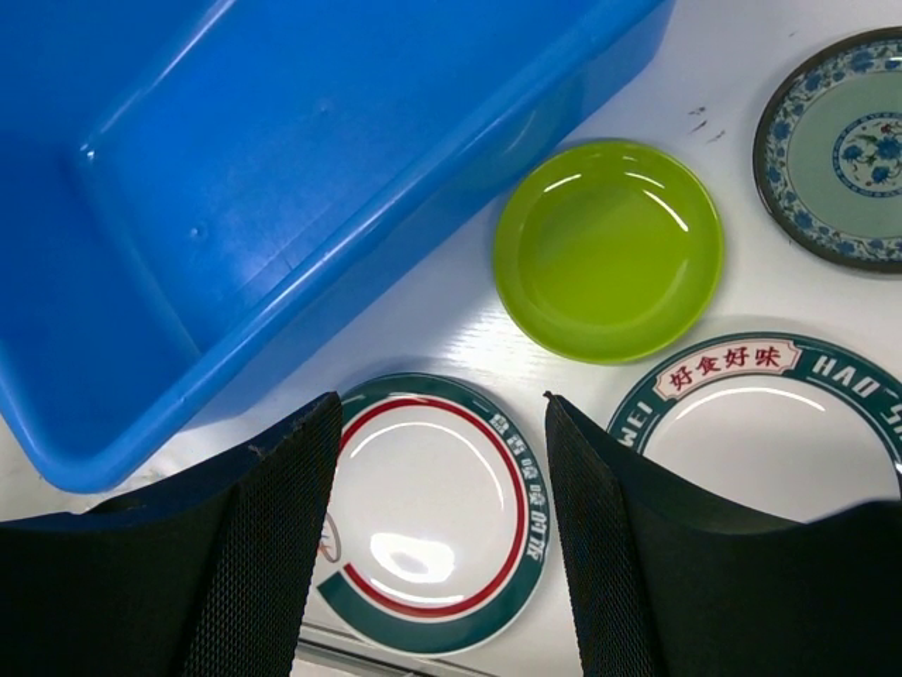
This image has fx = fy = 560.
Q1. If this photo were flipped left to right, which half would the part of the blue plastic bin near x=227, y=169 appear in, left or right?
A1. Right.

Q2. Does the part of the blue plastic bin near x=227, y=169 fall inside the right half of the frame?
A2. No.

